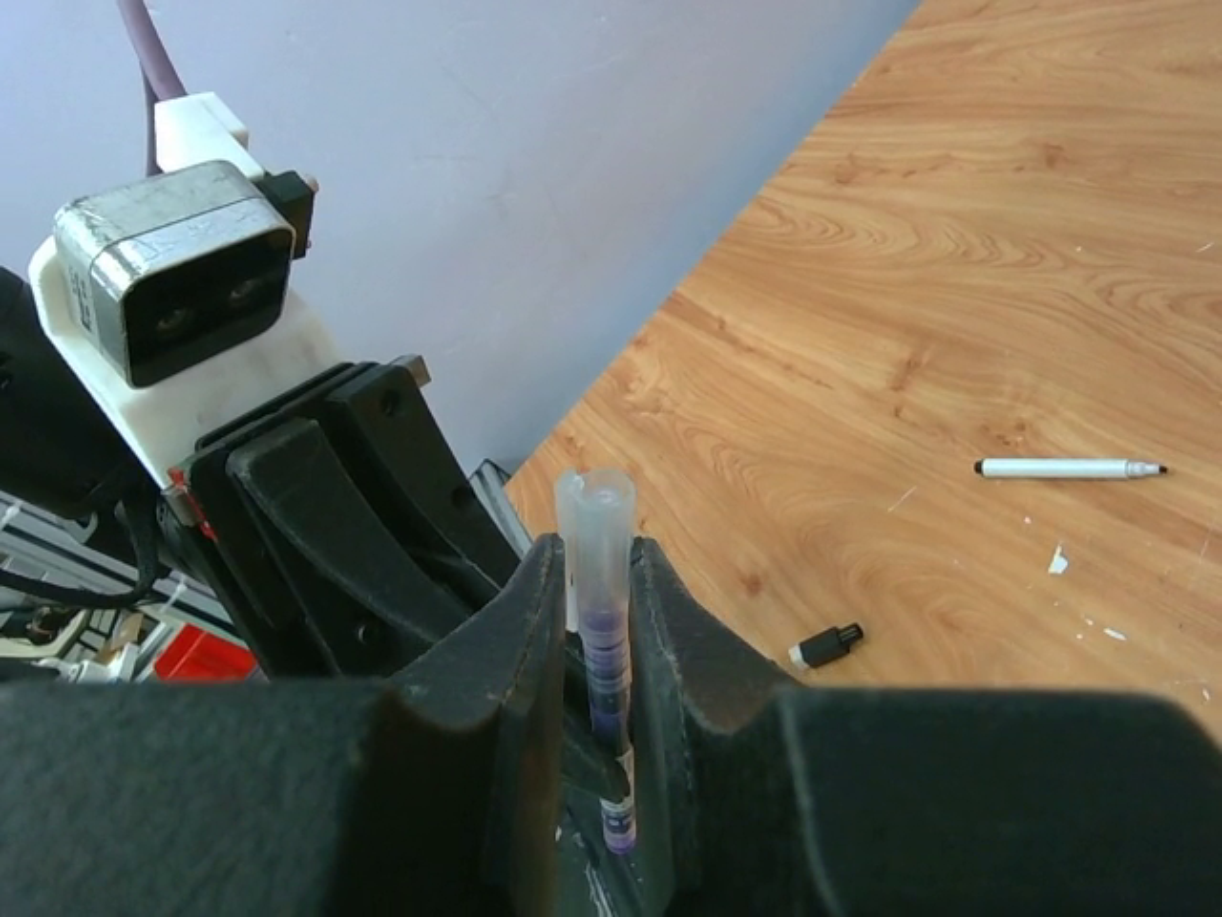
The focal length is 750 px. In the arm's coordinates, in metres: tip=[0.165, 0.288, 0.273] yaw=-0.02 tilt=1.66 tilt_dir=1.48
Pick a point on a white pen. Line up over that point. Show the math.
White pen: pixel (1104, 469)
Where the gripper would land: (1024, 883)
Gap right in the image ≈ 0.105 m
Gap up in the image ≈ 0.155 m
Image right, in the arm's axes = (cos(yaw), sin(yaw)) = (cos(-0.02), sin(-0.02)) = (1.000, -0.020)
Image up, in the arm's axes = (-sin(yaw), cos(yaw)) = (0.020, 1.000)
Move = gap right × image right + gap up × image up = 0.105 × (1.000, -0.020) + 0.155 × (0.020, 1.000) = (0.108, 0.153) m
Target = tip + move = (0.165, 0.288) + (0.108, 0.153) = (0.273, 0.441) m
Distance to move = √(0.108² + 0.153²) = 0.187 m
Lined up before moving (within 0.02 m)? 0.187 ≥ 0.02, so no
